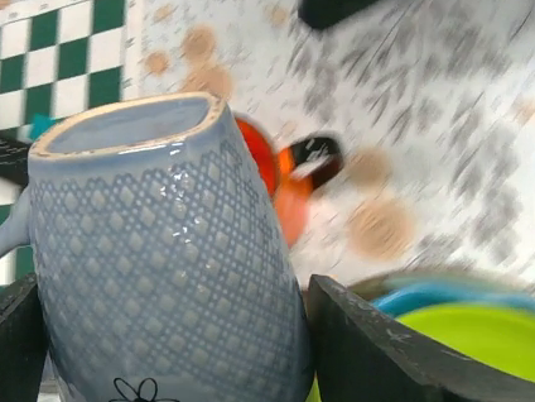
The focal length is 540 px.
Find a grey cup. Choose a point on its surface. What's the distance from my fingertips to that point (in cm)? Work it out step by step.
Where the fingertips would meet: at (181, 287), depth ≈ 14.9 cm
Grey cup: at (144, 216), depth ≈ 10.3 cm
Ahead = object depth - fingertip depth = 10.3 - 14.9 = -4.6 cm
Right of the fingertips ≈ -0.6 cm
Down from the fingertips ≈ -1.9 cm
Total distance = √(ahead² + right² + down²) = √((-4.6)² + (-0.6)² + (-1.9)²) = 5.0 cm
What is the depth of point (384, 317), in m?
0.109
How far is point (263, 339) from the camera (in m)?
0.116
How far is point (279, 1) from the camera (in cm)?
41.4
